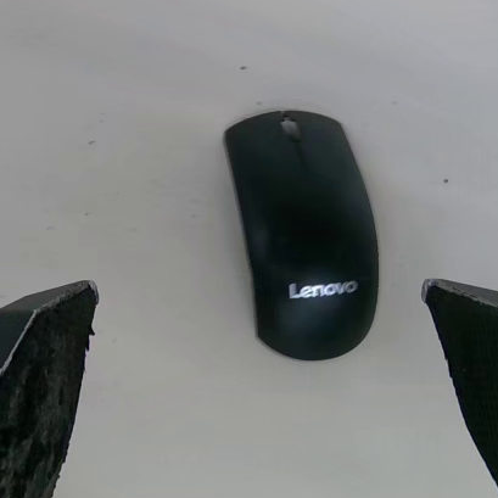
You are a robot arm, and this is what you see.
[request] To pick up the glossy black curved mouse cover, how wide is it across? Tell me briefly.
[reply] Close to 5.1 cm.
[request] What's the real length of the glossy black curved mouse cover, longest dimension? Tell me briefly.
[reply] Around 10.6 cm long.
